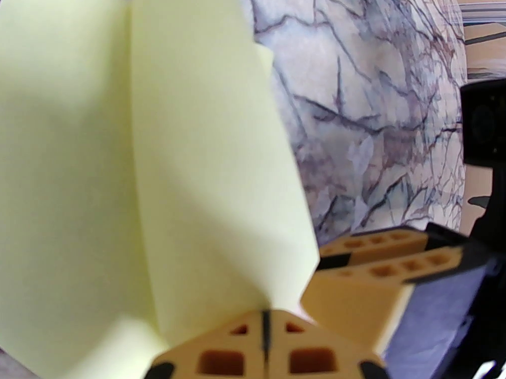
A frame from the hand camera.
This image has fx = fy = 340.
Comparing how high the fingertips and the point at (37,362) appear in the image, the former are higher.
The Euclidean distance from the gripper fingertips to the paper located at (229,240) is 0.029 m.
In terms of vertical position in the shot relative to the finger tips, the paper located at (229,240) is further up.
